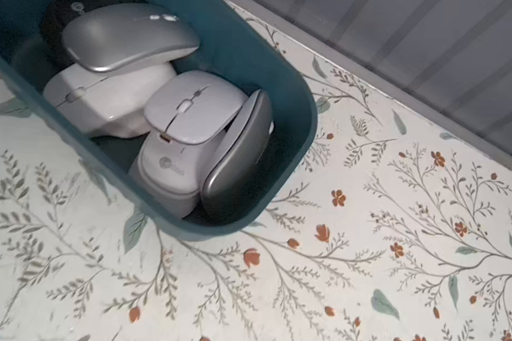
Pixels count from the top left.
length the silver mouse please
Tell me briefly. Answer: Best guess, 4.0in.
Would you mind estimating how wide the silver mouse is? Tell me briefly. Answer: Just about 2.1in.
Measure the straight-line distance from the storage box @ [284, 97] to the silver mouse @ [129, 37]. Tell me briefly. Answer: Estimated: 5.2in.
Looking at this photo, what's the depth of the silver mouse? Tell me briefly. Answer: About 11.1in from the camera.
